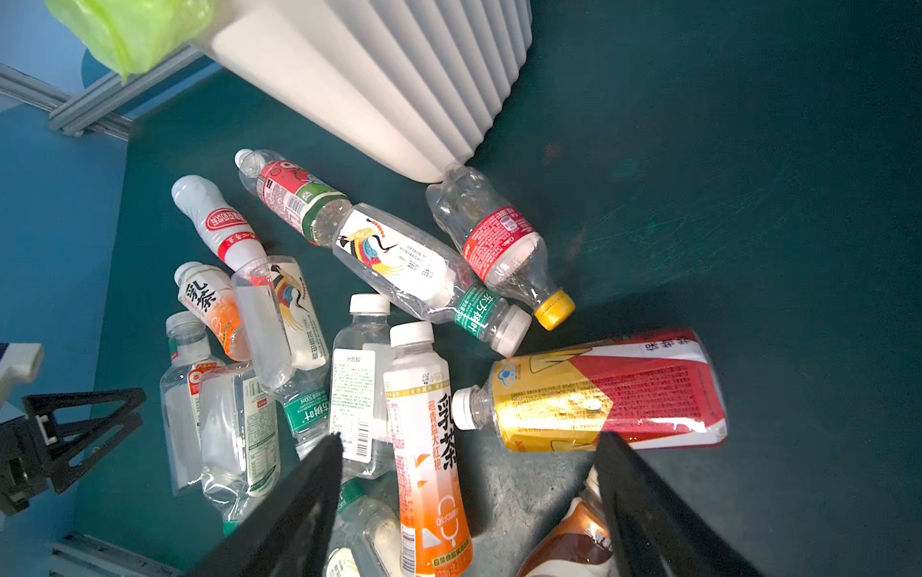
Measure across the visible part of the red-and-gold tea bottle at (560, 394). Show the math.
Actual size ≈ 17.1 cm
Endpoints: (462, 400), (719, 385)
Size in the image = √((719 − 462)² + (400 − 385)²) = 257 px
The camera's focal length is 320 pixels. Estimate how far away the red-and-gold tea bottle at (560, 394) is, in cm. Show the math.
Distance from the camera = focal length × actual size ÷ size in the image = 320 × 17.1 ÷ 257 = 21.3 cm
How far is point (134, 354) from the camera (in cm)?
54.4
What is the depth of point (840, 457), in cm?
20.6
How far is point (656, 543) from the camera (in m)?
0.070
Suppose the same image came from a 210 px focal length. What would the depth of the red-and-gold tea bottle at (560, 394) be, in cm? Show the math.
Distance from the camera = focal length × actual size ÷ size in the image = 210 × 17.1 ÷ 257 = 14.0 cm
